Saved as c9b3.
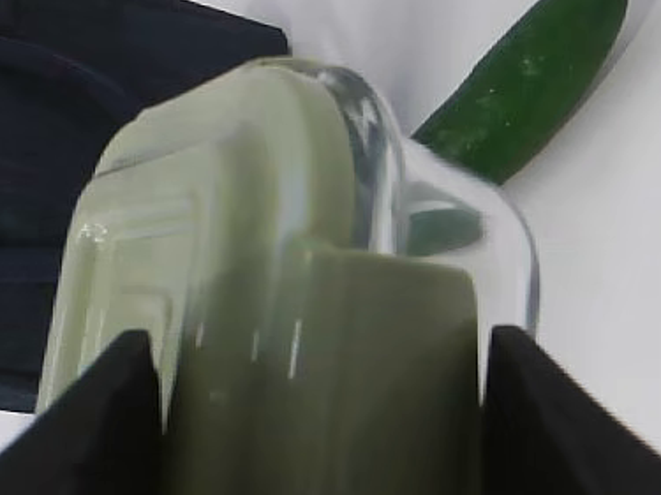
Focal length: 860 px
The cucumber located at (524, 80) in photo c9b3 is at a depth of 33.8 centimetres.
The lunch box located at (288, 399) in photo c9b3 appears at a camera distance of 10.5 centimetres.
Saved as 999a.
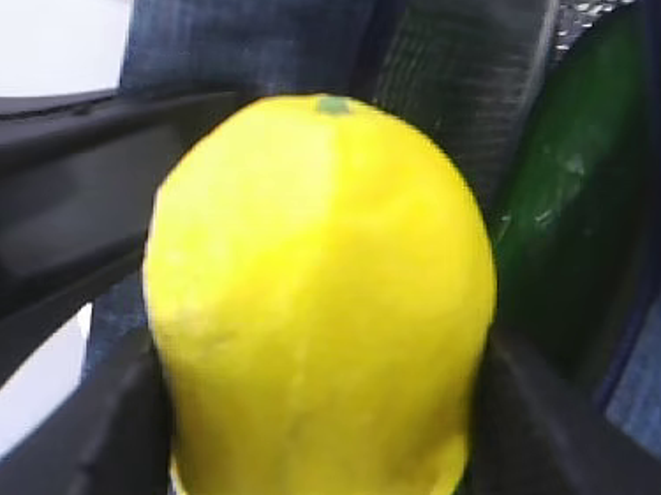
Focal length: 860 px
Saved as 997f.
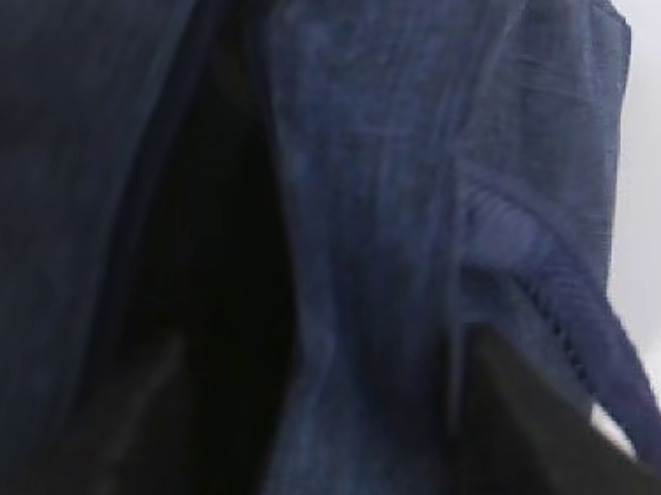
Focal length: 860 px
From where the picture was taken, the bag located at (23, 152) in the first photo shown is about 40.5 centimetres away.
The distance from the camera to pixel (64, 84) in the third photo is 11.4 centimetres.
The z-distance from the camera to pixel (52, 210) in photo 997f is 11.3 centimetres.
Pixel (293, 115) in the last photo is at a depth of 11.2 centimetres.
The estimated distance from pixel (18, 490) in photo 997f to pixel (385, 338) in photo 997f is 5.0 centimetres.
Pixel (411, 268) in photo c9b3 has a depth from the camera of 11.0 centimetres.
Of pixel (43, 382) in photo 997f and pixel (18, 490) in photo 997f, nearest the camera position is pixel (18, 490) in photo 997f.
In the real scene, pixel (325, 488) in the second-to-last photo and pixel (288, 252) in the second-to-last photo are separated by 3.1 centimetres, point to point.
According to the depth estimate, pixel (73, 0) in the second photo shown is 128.8 centimetres from the camera.
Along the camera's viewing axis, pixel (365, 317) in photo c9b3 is 10.6 centimetres out.
